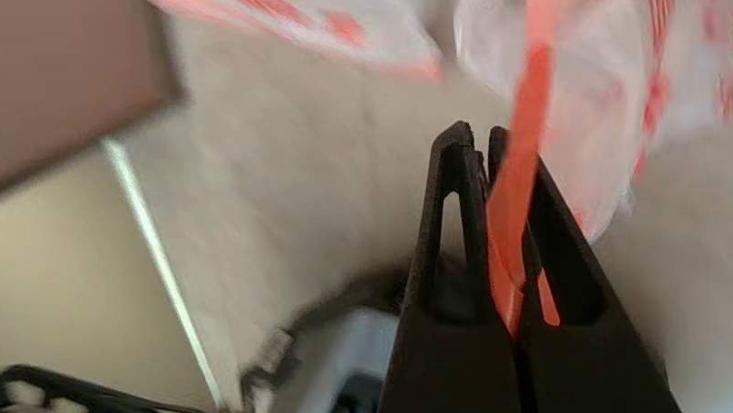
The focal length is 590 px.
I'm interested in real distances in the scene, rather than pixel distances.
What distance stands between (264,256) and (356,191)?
24.3 cm

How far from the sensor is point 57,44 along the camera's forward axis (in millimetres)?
699

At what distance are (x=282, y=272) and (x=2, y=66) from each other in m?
0.510

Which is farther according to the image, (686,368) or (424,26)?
(686,368)

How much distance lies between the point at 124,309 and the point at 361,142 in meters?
0.627

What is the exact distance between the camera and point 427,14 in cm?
60.2

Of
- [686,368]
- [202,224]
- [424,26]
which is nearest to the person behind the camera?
[424,26]

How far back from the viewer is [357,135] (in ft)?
2.671

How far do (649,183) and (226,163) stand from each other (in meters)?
0.625

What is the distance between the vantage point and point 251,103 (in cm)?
86.0

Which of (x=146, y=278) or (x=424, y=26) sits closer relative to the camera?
(x=424, y=26)

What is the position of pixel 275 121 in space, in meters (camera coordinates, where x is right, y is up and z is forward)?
(-0.132, 0.125, 0.863)

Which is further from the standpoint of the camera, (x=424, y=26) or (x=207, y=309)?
(x=207, y=309)

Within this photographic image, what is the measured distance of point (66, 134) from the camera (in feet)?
2.422

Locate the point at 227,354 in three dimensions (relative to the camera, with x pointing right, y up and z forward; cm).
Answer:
(-27.1, -28.8, 120.5)

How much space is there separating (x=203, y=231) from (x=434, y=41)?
0.599 metres

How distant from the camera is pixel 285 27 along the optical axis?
679 mm

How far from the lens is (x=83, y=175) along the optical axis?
1.045 meters

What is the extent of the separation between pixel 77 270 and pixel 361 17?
760 millimetres

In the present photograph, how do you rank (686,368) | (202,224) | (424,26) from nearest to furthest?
1. (424,26)
2. (686,368)
3. (202,224)

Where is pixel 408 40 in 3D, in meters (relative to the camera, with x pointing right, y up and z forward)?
(0.043, 0.175, 0.605)

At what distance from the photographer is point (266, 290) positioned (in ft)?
3.478

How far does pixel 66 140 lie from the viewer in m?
0.740
